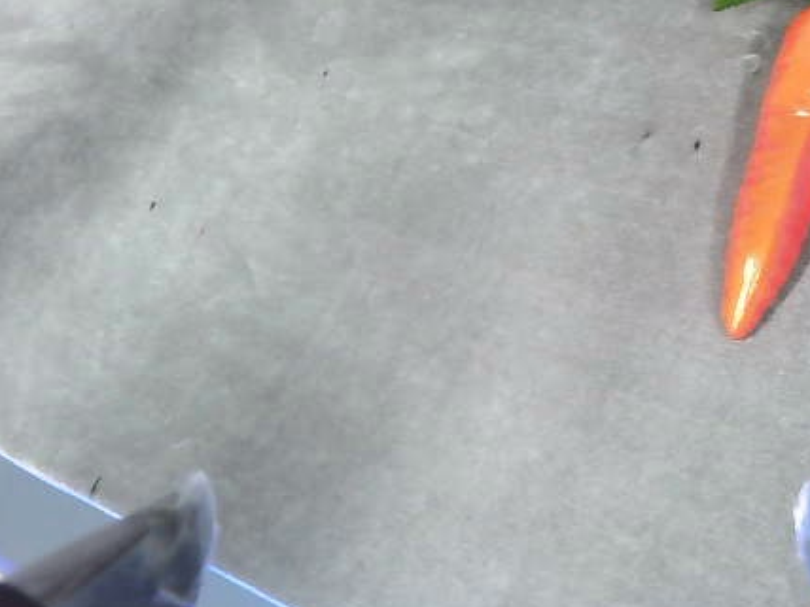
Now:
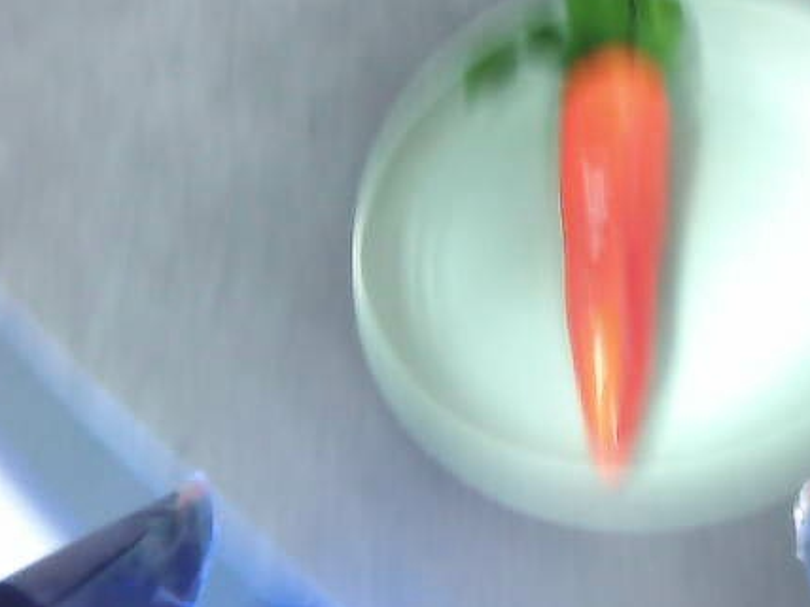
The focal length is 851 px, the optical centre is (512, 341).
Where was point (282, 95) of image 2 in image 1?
[130, 201]
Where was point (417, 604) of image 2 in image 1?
[280, 517]
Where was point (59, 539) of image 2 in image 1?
[16, 565]
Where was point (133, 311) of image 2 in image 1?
[44, 382]
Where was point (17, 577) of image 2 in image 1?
on the gripper
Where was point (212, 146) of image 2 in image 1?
[85, 251]
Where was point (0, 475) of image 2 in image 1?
out of view
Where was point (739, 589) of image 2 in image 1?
on the gripper
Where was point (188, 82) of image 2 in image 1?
[61, 212]
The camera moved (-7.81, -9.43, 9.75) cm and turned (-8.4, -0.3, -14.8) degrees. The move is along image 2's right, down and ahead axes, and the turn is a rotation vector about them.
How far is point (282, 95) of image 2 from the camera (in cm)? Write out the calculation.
In image 1: (130, 201)
Lens distortion: small
Corrected for the turn = (130, 201) rotated by (8.4, 0.3, 14.8) degrees = (185, -28)
Disparity in y = -28 - 95 = -123 px
Pixels from centre = -28 - 341 = -369 px
Depth = (focal length * move down - pixels from centre * move ahead) / disparity = (851 * (-9.43) - (-369) * 9.75) / (-123) = (-8024.93 - (-3597.75)) / (-123) = -4427.18 / (-123) = 36.0 cm
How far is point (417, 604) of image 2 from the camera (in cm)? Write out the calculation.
In image 1: (280, 517)
Lens distortion: small
Corrected for the turn = (280, 517) rotated by (8.4, 0.3, 14.8) degrees = (267, 328)
Disparity in y = 328 - 604 = -276 px
Pixels from centre = 328 - 341 = -13 px
Depth = (focal length * move down - pixels from centre * move ahead) / disparity = (851 * (-9.43) - (-13) * 9.75) / (-276) = (-8024.93 - (-126.75)) / (-276) = -7898.18 / (-276) = 28.6 cm
